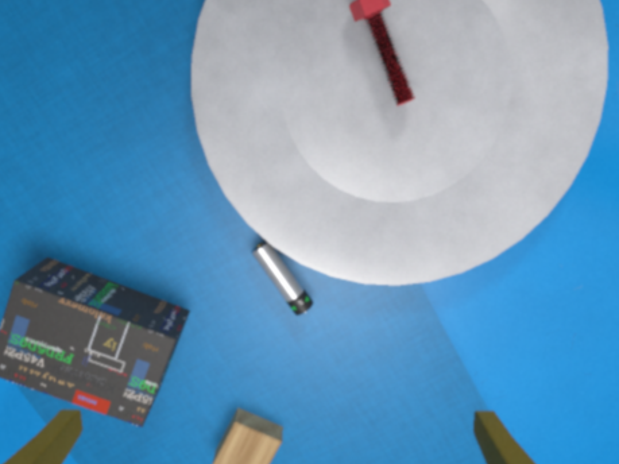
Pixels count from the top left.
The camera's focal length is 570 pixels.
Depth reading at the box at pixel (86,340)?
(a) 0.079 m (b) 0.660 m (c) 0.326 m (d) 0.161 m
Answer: (c) 0.326 m
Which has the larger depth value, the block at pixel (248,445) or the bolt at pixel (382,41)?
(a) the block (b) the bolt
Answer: (a) the block
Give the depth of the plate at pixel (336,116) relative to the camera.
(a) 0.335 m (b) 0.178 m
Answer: (a) 0.335 m
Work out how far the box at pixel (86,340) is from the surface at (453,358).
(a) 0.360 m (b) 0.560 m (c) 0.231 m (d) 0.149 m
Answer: (c) 0.231 m
